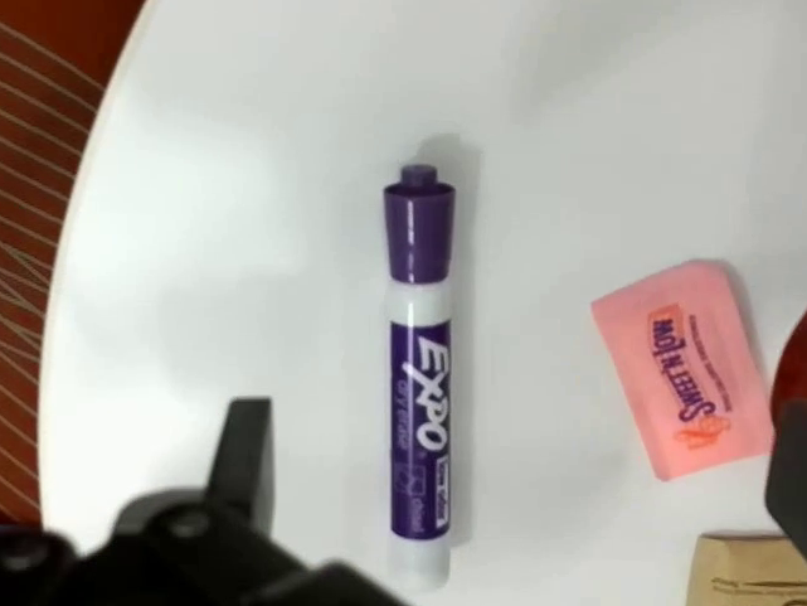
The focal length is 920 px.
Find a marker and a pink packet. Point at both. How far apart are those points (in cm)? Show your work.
Marker: pixel (419, 200), depth ~ 22.3 cm
Pink packet: pixel (666, 320), depth ~ 25.0 cm
Offset across the image ~ 7.5 cm
Depth offset = 25.0 - 22.3 = 2.7 cm
Straight-line distance = sqrt(offset across the image**2 + depth offset**2) = sqrt(7.5**2 + 2.7**2) = 8.0 cm
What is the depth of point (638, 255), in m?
0.25
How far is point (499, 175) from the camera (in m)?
0.24
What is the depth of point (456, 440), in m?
0.27
